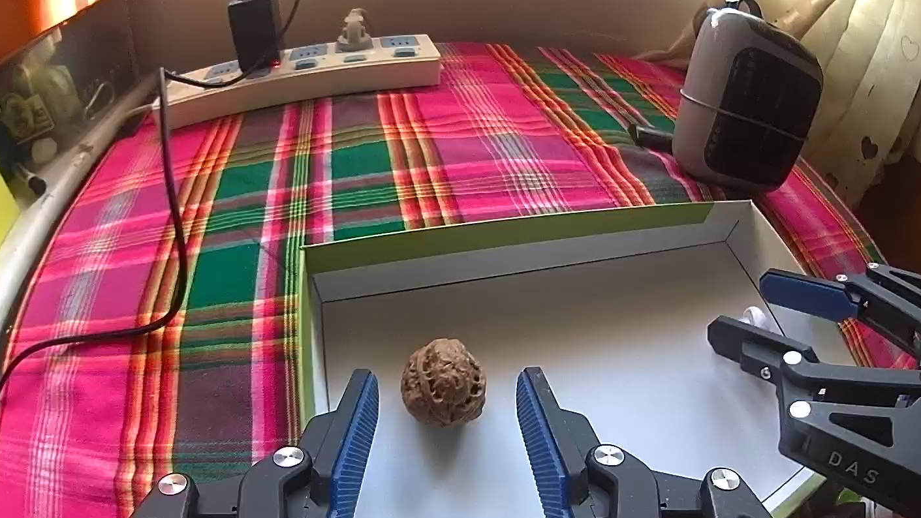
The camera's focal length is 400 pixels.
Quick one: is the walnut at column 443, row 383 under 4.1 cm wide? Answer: Yes
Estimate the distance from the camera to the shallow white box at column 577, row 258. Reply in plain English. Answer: I'd estimate 18.3 cm.
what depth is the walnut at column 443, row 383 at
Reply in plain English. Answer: 12.1 cm, roughly.
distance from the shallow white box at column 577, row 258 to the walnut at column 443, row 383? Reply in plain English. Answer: roughly 9.7 cm
